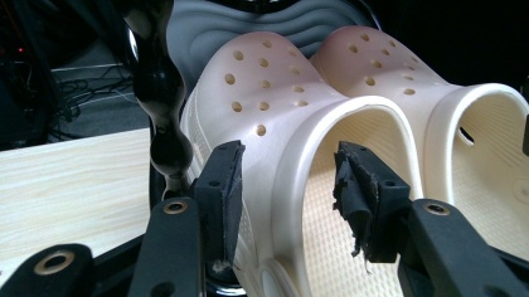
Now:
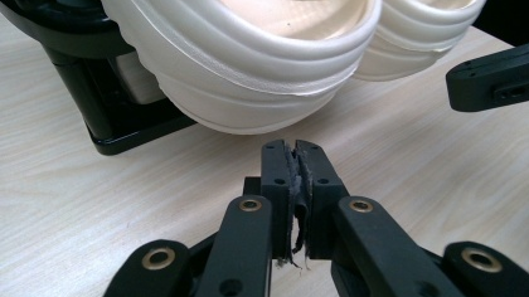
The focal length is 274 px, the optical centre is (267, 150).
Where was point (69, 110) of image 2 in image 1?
hidden
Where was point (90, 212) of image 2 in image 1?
out of view
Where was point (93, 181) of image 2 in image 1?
out of view
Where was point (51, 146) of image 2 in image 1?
out of view
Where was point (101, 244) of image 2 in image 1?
out of view
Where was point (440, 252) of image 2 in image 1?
out of view
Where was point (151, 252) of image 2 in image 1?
on the gripper
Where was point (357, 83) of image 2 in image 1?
hidden
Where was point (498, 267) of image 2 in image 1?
on the gripper
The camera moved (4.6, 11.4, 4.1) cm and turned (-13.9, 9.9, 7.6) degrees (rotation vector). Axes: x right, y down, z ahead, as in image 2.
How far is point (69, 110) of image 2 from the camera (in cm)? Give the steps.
Same point in image 1: hidden, so can't triangulate
Depth: about 23.5 cm
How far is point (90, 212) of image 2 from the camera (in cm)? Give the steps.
Same point in image 1: out of view, so can't triangulate
Depth: about 18.2 cm
